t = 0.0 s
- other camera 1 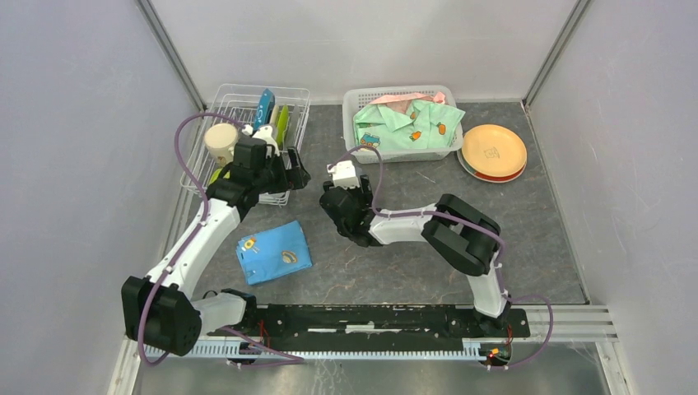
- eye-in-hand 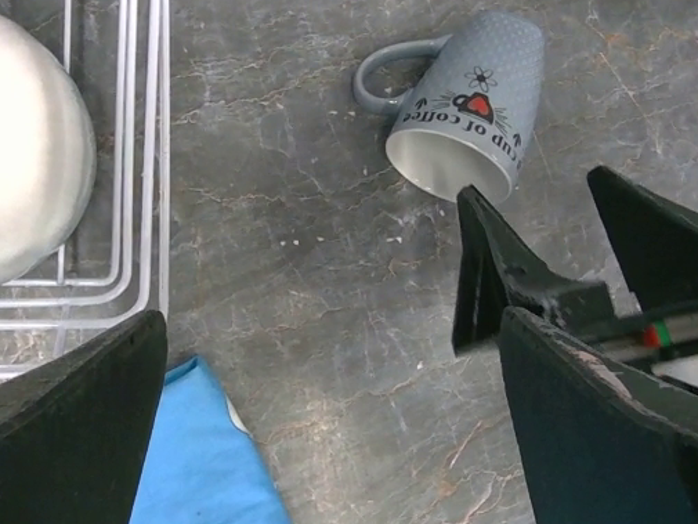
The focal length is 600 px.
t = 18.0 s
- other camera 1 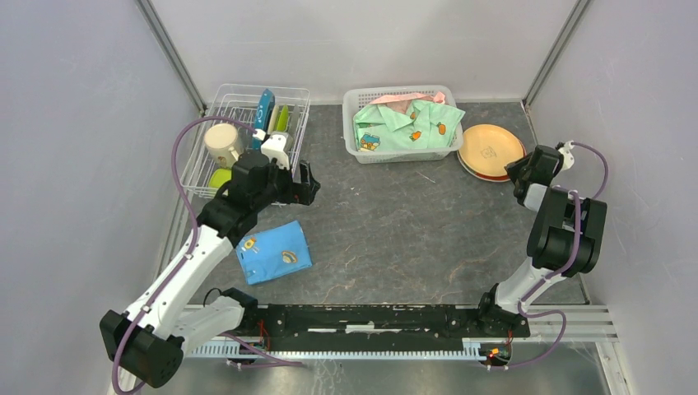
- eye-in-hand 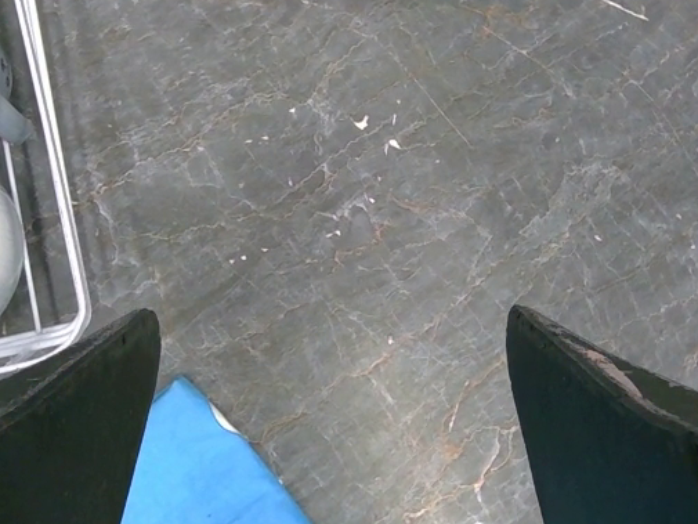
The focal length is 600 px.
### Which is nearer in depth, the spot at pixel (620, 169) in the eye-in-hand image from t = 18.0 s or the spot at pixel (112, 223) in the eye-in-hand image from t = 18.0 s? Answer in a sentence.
Out of the spot at pixel (620, 169) in the eye-in-hand image from t = 18.0 s and the spot at pixel (112, 223) in the eye-in-hand image from t = 18.0 s, closest to the camera is the spot at pixel (112, 223) in the eye-in-hand image from t = 18.0 s.

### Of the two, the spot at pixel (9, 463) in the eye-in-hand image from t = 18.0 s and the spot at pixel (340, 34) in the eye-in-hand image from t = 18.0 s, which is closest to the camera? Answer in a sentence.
Of the spot at pixel (340, 34) in the eye-in-hand image from t = 18.0 s and the spot at pixel (9, 463) in the eye-in-hand image from t = 18.0 s, the one nearer the lens is the spot at pixel (9, 463) in the eye-in-hand image from t = 18.0 s.

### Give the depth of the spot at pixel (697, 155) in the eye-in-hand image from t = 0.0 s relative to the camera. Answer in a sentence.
In camera coordinates, the spot at pixel (697, 155) in the eye-in-hand image from t = 0.0 s has a depth of 0.422 m.

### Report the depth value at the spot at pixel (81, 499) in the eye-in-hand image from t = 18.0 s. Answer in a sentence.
From where the picture was taken, the spot at pixel (81, 499) in the eye-in-hand image from t = 18.0 s is about 0.103 m away.

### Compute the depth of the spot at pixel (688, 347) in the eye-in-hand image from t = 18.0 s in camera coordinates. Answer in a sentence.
The z-distance from the camera to the spot at pixel (688, 347) in the eye-in-hand image from t = 18.0 s is 0.424 m.

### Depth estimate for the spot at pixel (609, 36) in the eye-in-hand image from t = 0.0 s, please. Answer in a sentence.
Judging by eye, the spot at pixel (609, 36) in the eye-in-hand image from t = 0.0 s is 0.389 m from the camera.

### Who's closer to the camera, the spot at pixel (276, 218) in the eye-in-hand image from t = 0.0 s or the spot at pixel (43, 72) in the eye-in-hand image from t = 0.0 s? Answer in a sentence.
From the camera's viewpoint, the closer of the spot at pixel (276, 218) in the eye-in-hand image from t = 0.0 s and the spot at pixel (43, 72) in the eye-in-hand image from t = 0.0 s is the spot at pixel (43, 72) in the eye-in-hand image from t = 0.0 s.

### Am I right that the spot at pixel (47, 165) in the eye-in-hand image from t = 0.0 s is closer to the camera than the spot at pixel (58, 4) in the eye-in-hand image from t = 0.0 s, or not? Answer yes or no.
Yes

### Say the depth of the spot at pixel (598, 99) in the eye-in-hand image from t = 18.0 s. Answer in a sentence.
The distance from the camera to the spot at pixel (598, 99) in the eye-in-hand image from t = 18.0 s is 0.439 m.

